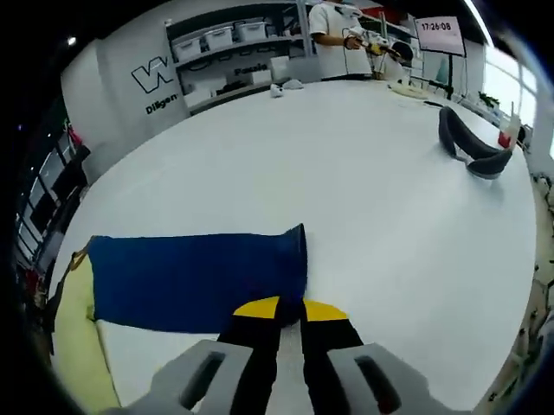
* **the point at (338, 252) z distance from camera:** 6.1 in.
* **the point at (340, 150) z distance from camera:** 10.5 in.
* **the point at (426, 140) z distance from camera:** 10.6 in.
